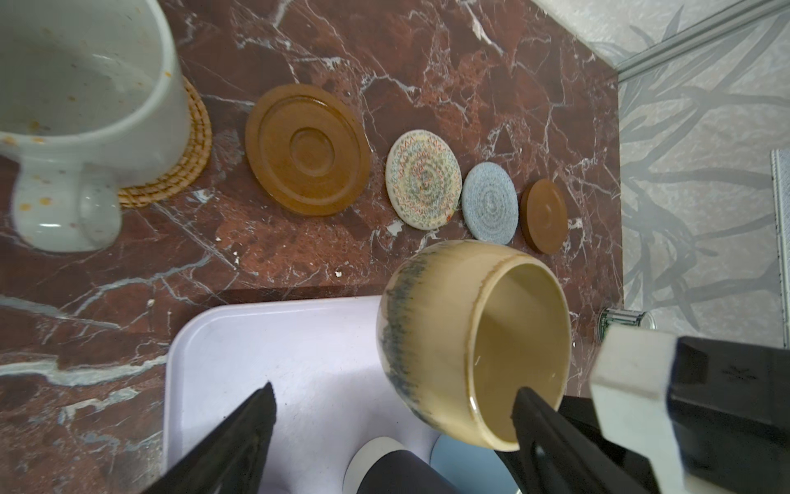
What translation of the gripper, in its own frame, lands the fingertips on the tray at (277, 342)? 97 mm left, 84 mm down and 111 mm forward.
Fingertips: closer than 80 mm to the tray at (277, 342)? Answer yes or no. No.
